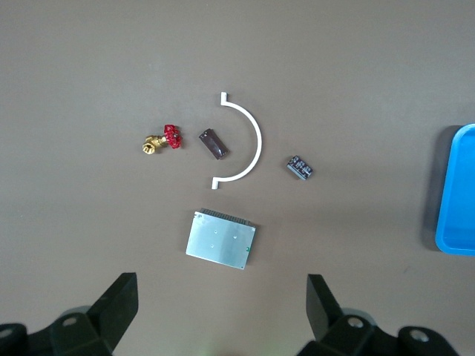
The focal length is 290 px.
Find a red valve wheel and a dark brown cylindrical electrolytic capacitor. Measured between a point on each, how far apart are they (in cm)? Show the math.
Red valve wheel: at (172, 133), depth: about 57.2 cm
Dark brown cylindrical electrolytic capacitor: at (210, 139), depth: about 59.2 cm
Offset across the image: about 7.4 cm
Depth offset = 59.2 - 57.2 = 2.0 cm
Distance = sqrt(offset across the image^2 + depth offset^2) = sqrt(7.4^2 + 2.0^2) = 7.7 cm
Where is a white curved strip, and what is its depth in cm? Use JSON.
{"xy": [225, 103], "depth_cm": 57.8}
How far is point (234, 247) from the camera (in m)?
0.604
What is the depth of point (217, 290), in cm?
66.6
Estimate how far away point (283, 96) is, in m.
0.584
